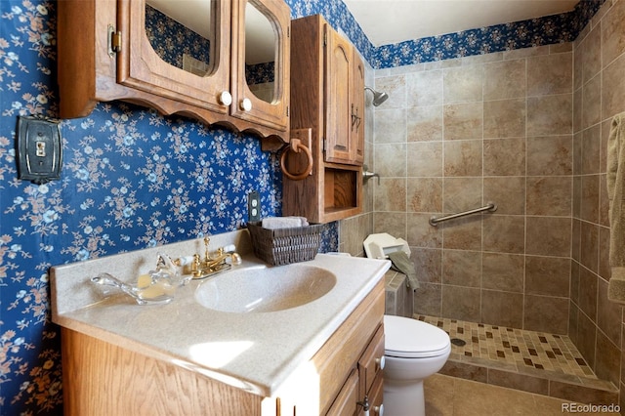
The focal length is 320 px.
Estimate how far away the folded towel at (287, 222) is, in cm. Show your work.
Edge pixels: (261, 223), (308, 222)
Real size ≈ 17.9 cm
Size in pixels = √((308 − 261)² + (223 − 222)²) = 47 px
Distance from the camera = focal length × real size ÷ size in pixels = 320 × 17.9 ÷ 47 = 121.9 cm
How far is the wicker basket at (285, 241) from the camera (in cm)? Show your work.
Edge pixels: (246, 227), (323, 230)
Real size ≈ 28.0 cm
Size in pixels = √((323 − 246)² + (230 − 227)²) = 77 px
Distance from the camera = focal length × real size ÷ size in pixels = 320 × 28.0 ÷ 77 = 116.4 cm
